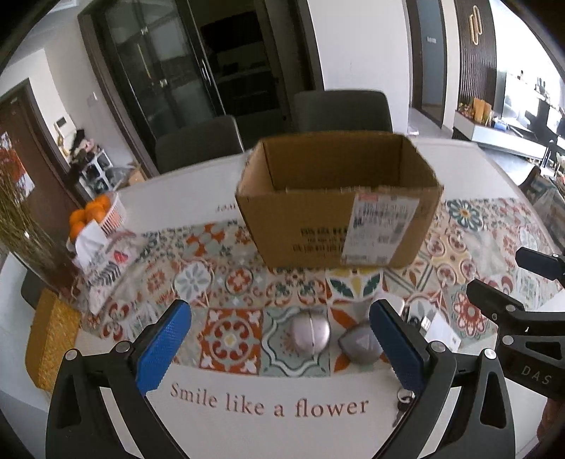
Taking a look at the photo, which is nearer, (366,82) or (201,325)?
(201,325)

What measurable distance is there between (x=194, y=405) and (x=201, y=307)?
16.6cm

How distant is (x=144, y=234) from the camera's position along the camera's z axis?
1.642 ft

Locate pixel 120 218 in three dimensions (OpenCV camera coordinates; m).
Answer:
(-0.506, -0.068, 0.549)

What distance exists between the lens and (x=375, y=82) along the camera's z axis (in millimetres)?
1039

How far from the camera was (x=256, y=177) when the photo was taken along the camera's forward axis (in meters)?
0.31

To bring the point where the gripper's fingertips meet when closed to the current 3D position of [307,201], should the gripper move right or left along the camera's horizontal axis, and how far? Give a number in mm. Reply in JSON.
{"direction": "right", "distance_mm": 29}

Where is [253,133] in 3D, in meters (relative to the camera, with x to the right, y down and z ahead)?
(-0.343, -1.375, 2.562)

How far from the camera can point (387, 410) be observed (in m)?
0.18

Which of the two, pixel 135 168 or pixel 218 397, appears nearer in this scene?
pixel 218 397

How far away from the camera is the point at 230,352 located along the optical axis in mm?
278

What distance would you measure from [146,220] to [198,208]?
0.621 feet

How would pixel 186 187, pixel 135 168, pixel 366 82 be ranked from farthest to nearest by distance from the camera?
pixel 135 168 > pixel 366 82 > pixel 186 187

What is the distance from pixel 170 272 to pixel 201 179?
32.0 centimetres

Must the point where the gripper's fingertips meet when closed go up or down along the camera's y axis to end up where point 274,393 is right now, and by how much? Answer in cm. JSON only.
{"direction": "down", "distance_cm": 16.4}

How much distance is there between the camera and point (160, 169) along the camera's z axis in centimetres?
76.5

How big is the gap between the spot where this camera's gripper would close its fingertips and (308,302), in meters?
0.19

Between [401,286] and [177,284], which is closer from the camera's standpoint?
[401,286]

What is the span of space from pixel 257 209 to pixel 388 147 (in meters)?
0.23

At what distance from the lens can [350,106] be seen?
65.9 centimetres

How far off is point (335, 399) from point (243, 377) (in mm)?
127

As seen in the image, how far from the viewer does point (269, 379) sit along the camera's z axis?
245 millimetres

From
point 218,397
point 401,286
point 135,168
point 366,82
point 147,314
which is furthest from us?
point 135,168

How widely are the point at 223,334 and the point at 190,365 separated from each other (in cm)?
7.6

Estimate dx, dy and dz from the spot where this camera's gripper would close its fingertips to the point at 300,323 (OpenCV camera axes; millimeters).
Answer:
(26, 70, 130)

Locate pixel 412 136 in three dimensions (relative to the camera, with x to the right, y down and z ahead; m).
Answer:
(1.185, -0.929, 1.511)

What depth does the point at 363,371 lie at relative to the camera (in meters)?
0.23
